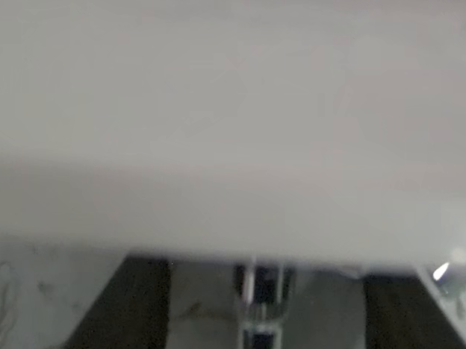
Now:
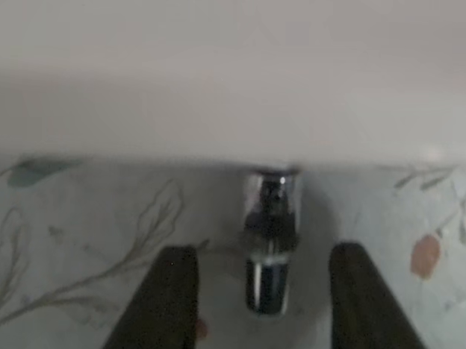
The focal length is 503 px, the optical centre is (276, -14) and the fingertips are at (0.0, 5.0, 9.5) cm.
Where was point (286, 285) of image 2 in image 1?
out of view
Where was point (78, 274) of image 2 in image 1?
[65, 334]
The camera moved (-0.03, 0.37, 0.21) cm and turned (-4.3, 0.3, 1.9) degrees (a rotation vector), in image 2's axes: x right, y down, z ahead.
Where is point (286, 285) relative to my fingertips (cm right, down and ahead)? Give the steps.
Same point in image 1: out of view, so can't triangulate
Estimated depth ≈ 9.4 cm
Right of the camera ≈ 0.2 cm
Down from the camera ≈ 5.3 cm
Offset = (right, down, depth) - fingertips = (0.2, 5.3, 9.4) - (0.0, 5.0, 9.5) = (0.2, 0.3, -0.1) cm
Would the fingertips close on that exact spot? yes
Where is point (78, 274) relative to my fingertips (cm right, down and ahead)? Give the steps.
Same point in image 1: (65, 334)
Lens distortion: small, but non-square pixels can throw off triangulation
Estimated depth ≈ 9.7 cm
Right of the camera ≈ -3.8 cm
Down from the camera ≈ 5.2 cm
Offset = (right, down, depth) - fingertips = (-3.8, 5.2, 9.7) - (0.0, 5.0, 9.5) = (-3.8, 0.2, 0.2) cm
Would the fingertips close on that exact spot? maybe
